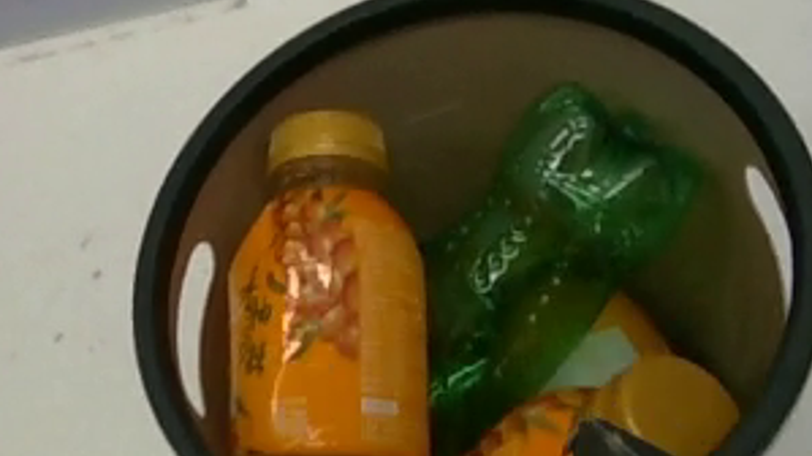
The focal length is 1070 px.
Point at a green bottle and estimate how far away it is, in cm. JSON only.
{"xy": [587, 196], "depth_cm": 32.2}
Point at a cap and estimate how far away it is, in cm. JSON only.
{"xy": [310, 134], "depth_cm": 34.9}
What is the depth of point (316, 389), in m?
0.310
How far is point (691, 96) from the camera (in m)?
0.308
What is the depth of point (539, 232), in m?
0.329
